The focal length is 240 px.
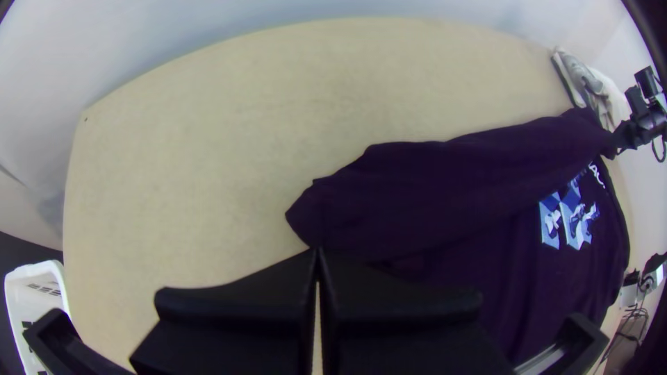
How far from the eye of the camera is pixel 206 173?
0.640 feet

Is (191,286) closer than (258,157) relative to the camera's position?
Yes

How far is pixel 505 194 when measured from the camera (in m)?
0.18

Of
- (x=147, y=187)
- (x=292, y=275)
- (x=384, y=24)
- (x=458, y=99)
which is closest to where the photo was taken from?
(x=292, y=275)

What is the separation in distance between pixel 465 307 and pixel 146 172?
0.846ft

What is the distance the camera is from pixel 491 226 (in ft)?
0.56

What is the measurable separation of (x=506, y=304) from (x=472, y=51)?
34.9cm

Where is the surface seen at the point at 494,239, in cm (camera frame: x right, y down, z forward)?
(16.0, 4.3, 17.0)

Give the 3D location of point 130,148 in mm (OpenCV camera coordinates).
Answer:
(-206, -49, 205)

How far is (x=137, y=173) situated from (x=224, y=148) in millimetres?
103

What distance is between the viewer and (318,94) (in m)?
0.22

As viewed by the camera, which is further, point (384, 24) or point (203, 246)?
point (384, 24)

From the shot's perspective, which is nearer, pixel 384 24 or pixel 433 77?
pixel 433 77

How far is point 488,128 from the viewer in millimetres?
216

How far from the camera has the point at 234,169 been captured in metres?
0.20

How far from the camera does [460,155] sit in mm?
181

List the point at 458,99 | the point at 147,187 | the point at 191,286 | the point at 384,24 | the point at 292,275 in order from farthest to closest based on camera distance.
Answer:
the point at 384,24 → the point at 458,99 → the point at 147,187 → the point at 191,286 → the point at 292,275

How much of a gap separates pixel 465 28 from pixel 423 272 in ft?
1.38

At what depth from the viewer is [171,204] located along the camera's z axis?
0.18 meters

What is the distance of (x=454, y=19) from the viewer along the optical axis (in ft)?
1.09

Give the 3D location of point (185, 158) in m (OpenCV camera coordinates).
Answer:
(-0.122, -0.031, 0.199)

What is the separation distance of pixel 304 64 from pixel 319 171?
13.2 centimetres

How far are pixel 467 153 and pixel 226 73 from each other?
0.856 ft
